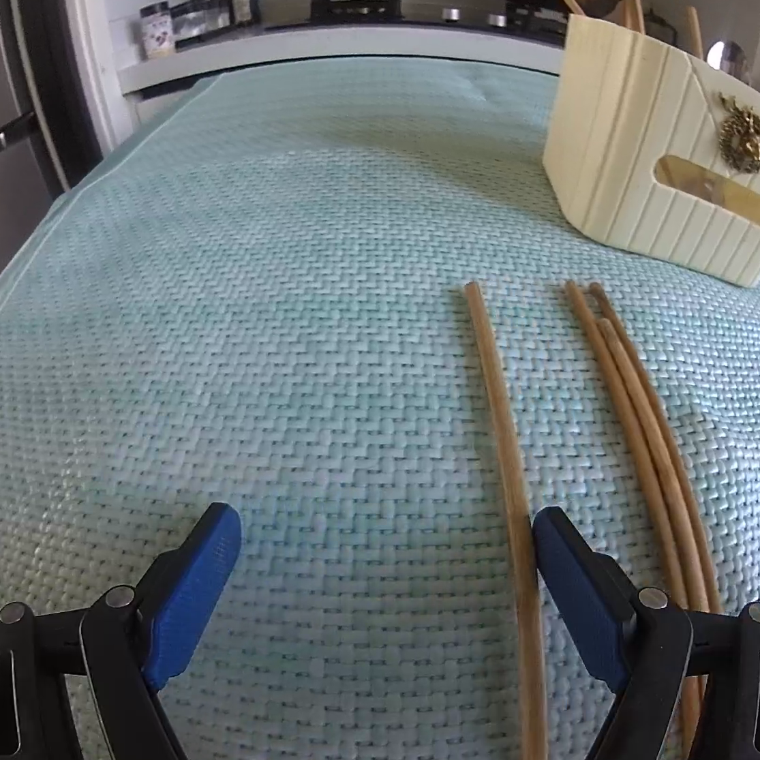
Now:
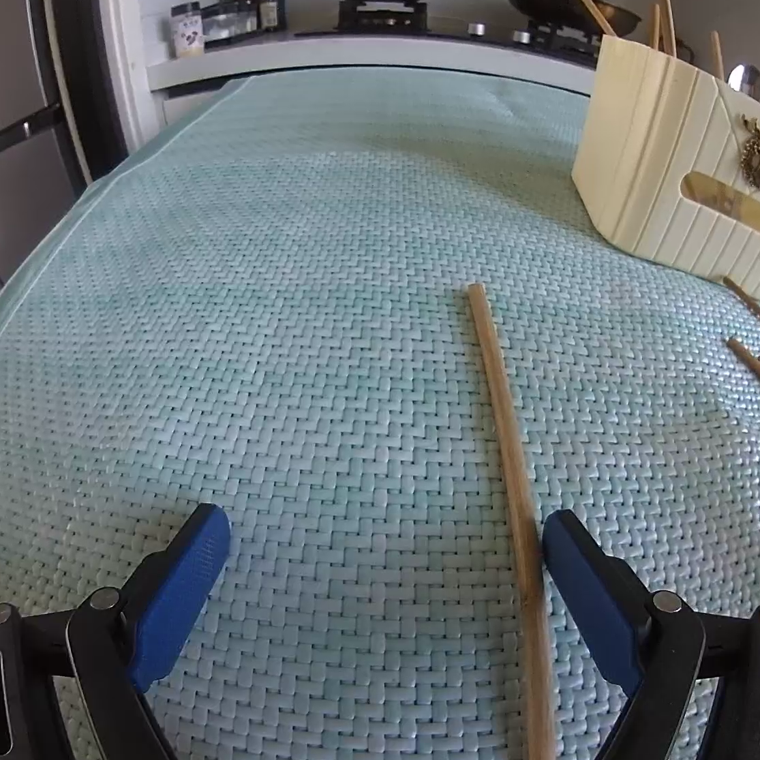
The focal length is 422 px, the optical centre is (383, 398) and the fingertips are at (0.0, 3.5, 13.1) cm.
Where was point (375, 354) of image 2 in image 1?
[341, 358]
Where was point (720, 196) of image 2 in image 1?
[700, 179]
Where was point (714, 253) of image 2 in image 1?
[693, 240]
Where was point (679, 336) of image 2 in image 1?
[652, 332]
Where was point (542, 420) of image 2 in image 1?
[514, 418]
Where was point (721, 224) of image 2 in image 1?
[699, 209]
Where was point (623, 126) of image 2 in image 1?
[590, 108]
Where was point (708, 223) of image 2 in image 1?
[685, 208]
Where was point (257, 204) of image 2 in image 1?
[214, 211]
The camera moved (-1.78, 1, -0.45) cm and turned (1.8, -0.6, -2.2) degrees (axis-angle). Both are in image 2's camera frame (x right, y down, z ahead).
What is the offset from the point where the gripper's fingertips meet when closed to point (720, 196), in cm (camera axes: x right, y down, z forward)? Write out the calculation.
Match in image 1: (700, 179)
Lens distortion: too large to triangulate
Estimated depth ≈ 15.9 cm
Right of the camera ≈ 18.9 cm
Down from the camera ≈ -11.3 cm
From the fingertips = (right, down, depth) - fingertips = (18.9, -11.3, 15.9) - (0.0, 3.5, 13.1) = (18.9, -14.8, 2.8) cm
Would closing now pinch that exact spot? no
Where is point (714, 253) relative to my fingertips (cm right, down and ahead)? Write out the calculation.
Match in image 1: (693, 240)
Lens distortion: too large to triangulate
Estimated depth ≈ 18.7 cm
Right of the camera ≈ 20.2 cm
Down from the camera ≈ -8.8 cm
From the fingertips = (right, down, depth) - fingertips = (20.2, -8.8, 18.7) - (0.0, 3.5, 13.1) = (20.2, -12.3, 5.6) cm
Would closing now pinch that exact spot? no
